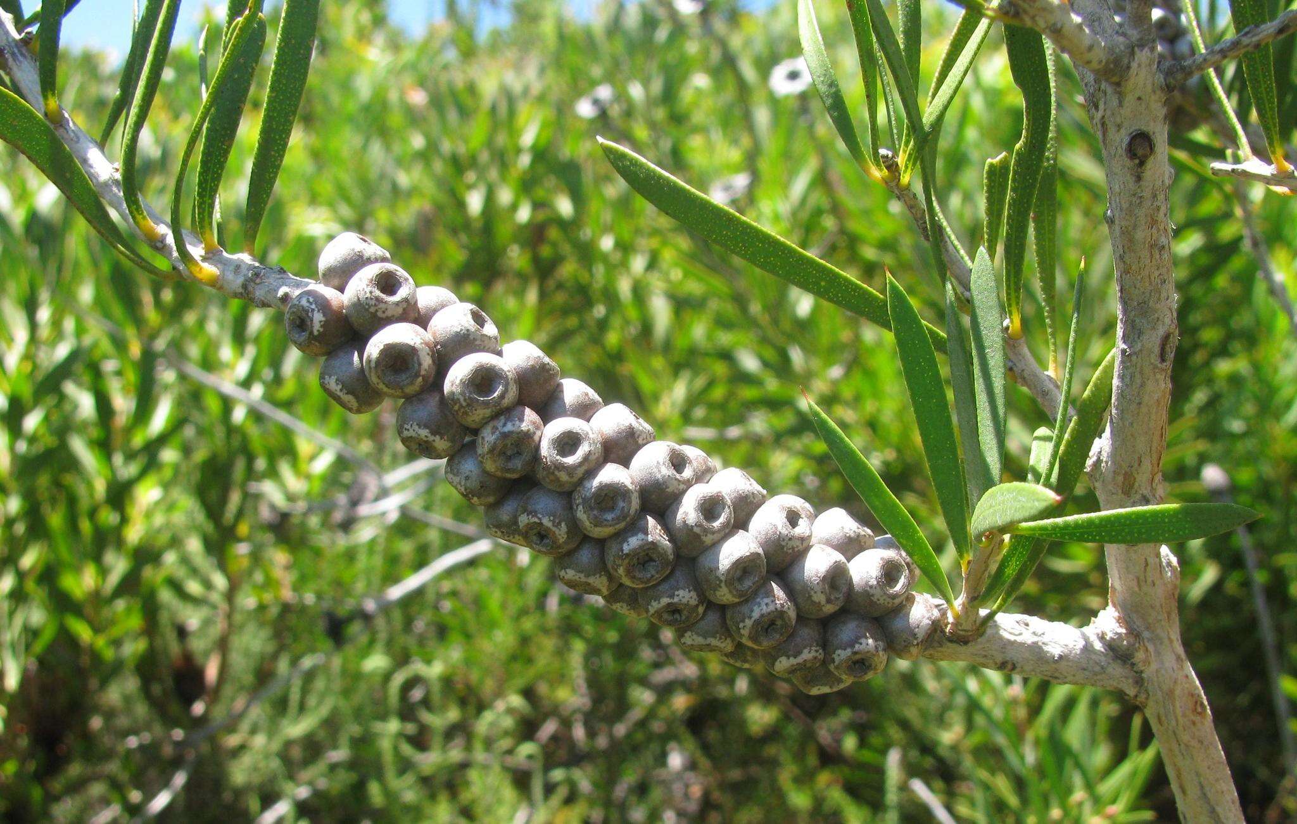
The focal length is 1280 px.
Input: please estimate depth for the woody seed capsule cluster
Output: Around 5 inches.
